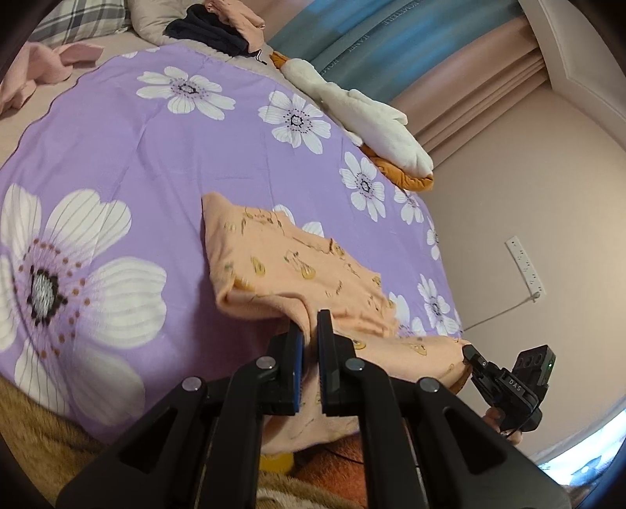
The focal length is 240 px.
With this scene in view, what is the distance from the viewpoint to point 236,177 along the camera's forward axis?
35.1cm

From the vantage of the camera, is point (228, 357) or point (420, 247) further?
point (420, 247)

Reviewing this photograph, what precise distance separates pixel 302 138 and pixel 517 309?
4.384ft

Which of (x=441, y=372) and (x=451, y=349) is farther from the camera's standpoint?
(x=451, y=349)

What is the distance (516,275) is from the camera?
39.26 inches

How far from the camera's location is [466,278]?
1.25 m

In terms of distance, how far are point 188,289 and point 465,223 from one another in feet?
5.41

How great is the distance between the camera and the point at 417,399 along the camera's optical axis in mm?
60

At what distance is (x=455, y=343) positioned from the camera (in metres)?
0.24

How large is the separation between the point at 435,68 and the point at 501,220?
1075 millimetres

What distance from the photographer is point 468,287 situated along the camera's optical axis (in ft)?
4.01

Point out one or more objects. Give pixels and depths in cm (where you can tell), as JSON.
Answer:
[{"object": "wall socket strip", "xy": [524, 266]}, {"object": "purple flowered bedspread", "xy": [125, 149], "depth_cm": 21.2}]

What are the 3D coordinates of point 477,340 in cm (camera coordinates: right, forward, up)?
(91.9, 106.3, -47.8)

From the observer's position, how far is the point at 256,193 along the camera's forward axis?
36.4 cm

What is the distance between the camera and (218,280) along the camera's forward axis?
0.18 m

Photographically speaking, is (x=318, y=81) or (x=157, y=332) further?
(x=318, y=81)

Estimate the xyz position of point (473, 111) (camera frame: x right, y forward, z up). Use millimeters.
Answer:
(1193, 1249, 1075)

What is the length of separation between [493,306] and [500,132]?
133.5 centimetres
